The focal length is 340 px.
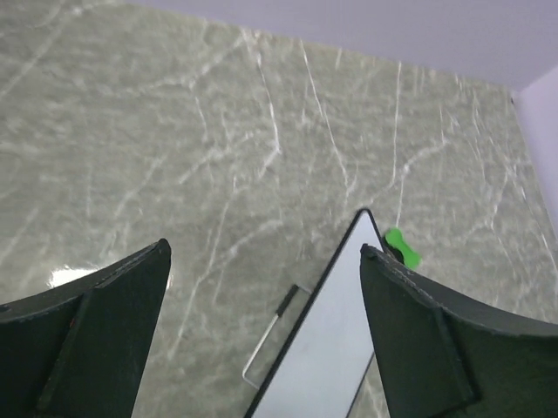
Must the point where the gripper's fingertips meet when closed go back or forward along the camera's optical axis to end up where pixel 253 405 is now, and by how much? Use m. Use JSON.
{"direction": "forward", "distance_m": 0.169}

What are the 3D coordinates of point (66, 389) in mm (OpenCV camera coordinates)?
(-49, 42, 79)

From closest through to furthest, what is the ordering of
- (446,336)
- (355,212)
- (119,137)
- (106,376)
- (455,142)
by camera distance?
1. (446,336)
2. (106,376)
3. (119,137)
4. (355,212)
5. (455,142)

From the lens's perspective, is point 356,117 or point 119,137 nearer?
point 119,137

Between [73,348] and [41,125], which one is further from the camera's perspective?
[41,125]

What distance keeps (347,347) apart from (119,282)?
39.1cm

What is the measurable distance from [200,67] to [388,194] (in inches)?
16.04

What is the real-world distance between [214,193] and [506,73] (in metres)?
0.787

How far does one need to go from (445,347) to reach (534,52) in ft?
3.171

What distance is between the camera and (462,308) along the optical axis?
0.258 ft

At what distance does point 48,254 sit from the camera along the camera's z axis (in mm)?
430

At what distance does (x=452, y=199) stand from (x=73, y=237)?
66.3 centimetres

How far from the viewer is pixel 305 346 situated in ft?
1.173

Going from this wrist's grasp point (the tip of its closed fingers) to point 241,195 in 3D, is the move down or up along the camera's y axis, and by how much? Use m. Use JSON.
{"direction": "up", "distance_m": 0.042}

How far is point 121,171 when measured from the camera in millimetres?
493

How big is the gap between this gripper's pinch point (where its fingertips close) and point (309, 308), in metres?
0.225

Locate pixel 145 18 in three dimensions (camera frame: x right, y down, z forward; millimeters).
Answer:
(-232, -338, 591)

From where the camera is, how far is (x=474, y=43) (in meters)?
0.734

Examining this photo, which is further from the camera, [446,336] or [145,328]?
[145,328]

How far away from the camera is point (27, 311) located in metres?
0.074

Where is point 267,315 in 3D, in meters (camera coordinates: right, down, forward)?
(-0.015, 0.150, 0.490)

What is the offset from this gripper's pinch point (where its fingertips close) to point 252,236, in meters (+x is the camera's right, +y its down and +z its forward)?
(-0.033, 0.021, 0.373)

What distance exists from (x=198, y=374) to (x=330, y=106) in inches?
20.06

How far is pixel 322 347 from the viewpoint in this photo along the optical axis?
38.7cm

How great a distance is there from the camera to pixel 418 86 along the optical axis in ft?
2.485

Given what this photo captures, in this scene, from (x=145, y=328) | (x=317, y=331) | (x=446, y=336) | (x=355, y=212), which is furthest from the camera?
(x=355, y=212)

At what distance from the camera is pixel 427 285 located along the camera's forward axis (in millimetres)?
96
